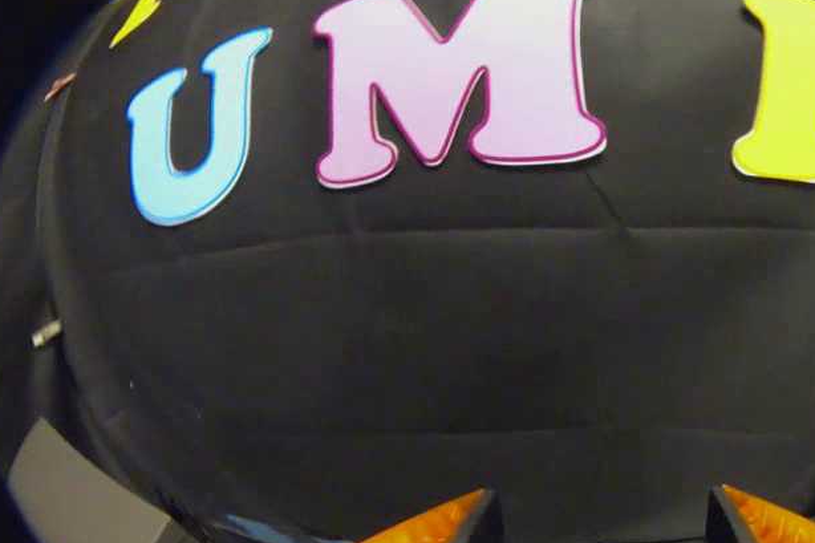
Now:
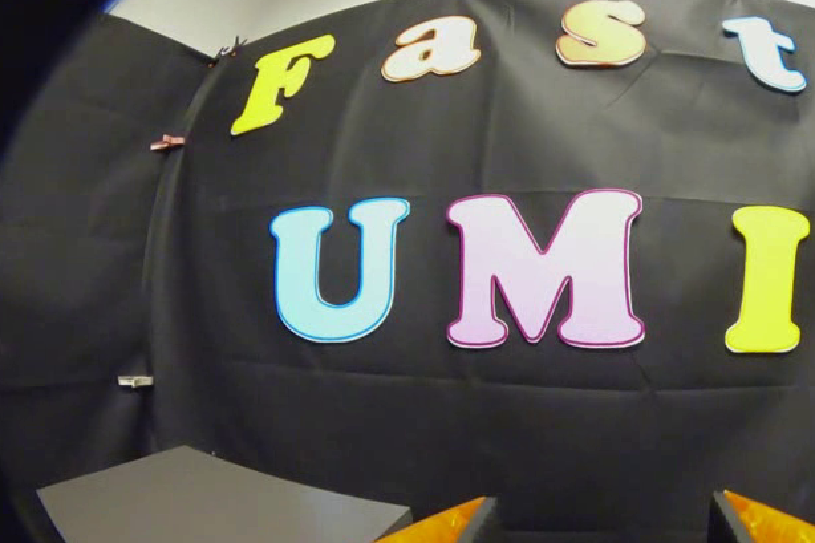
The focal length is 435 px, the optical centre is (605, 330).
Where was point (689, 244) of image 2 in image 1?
[675, 26]
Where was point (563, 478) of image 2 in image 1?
[495, 365]
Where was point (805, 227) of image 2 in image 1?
out of view
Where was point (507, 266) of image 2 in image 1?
[392, 67]
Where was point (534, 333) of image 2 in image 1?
[434, 153]
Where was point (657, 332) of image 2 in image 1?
[626, 142]
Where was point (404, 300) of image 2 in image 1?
[263, 144]
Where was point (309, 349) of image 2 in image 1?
[171, 237]
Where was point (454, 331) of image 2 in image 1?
[325, 167]
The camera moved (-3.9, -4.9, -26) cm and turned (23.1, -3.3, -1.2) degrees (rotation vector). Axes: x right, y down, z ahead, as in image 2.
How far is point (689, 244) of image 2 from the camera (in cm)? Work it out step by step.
In image 1: (675, 26)
Lens distortion: too large to triangulate
Estimated depth ~ 75.3 cm
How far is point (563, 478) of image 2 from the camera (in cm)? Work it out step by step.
In image 1: (495, 365)
Lens distortion: too large to triangulate
Estimated depth ~ 75.4 cm
